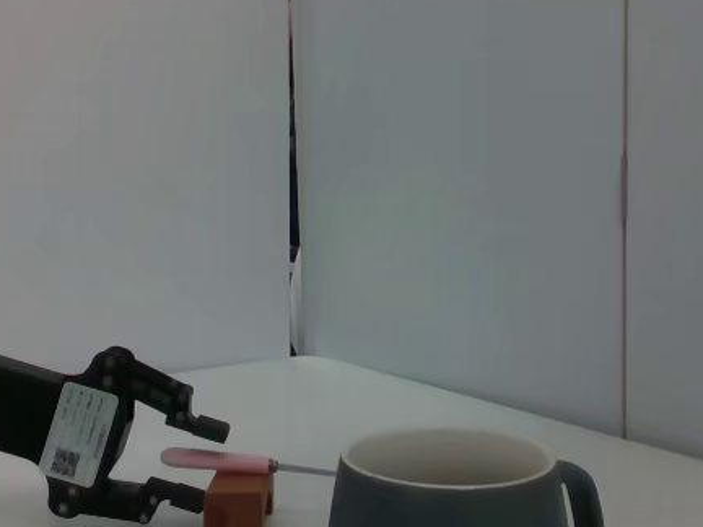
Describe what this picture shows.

A black robotic gripper reaches in from the left toward a pink-handled tool resting on a reddish-brown block, with a dark grey mug in front and white panels behind.

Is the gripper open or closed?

The gripper is open.

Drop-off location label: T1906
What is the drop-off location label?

T1906

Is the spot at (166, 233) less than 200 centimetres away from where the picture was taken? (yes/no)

yes

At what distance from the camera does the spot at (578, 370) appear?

That's 73.3 centimetres.

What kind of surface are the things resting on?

A plain white tabletop

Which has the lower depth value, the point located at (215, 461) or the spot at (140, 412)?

the point located at (215, 461)

